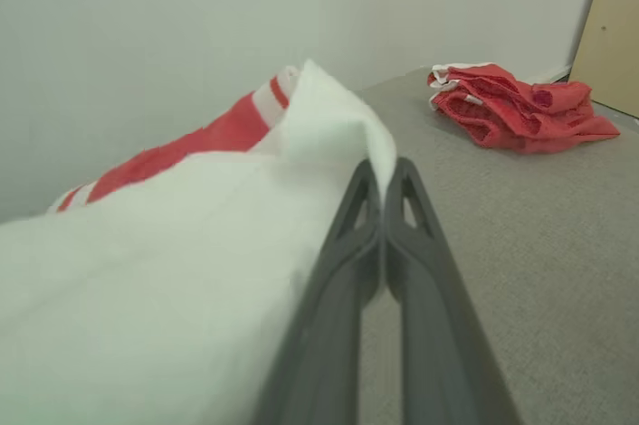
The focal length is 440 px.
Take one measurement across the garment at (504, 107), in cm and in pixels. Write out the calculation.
Physical size ~ 20.2 cm
Edge pixels: (432, 96), (614, 125)
Size in the image = sqrt((614 - 432)**2 + (125 - 96)**2) = 184 px
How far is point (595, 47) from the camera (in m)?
1.23
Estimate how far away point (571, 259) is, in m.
0.31
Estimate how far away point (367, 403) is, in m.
0.21
